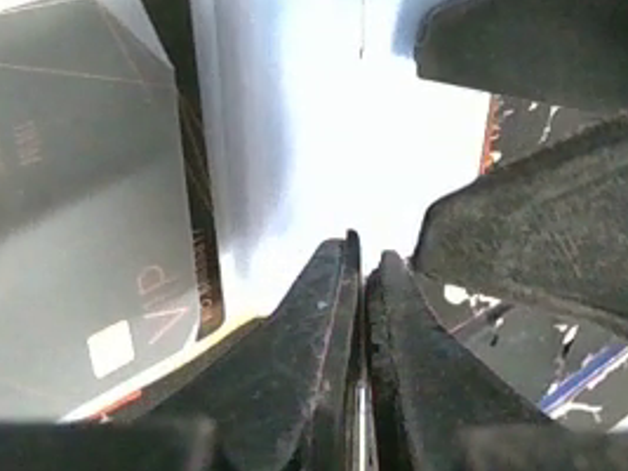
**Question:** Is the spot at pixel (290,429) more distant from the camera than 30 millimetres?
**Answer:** yes

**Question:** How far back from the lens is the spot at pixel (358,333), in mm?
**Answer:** approximately 117 millimetres

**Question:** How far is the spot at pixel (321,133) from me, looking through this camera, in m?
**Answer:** approximately 0.191 metres

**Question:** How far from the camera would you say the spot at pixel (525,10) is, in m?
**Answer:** approximately 0.182 metres

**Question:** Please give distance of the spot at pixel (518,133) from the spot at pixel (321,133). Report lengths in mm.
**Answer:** approximately 87 millimetres

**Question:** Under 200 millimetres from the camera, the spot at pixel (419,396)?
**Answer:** yes

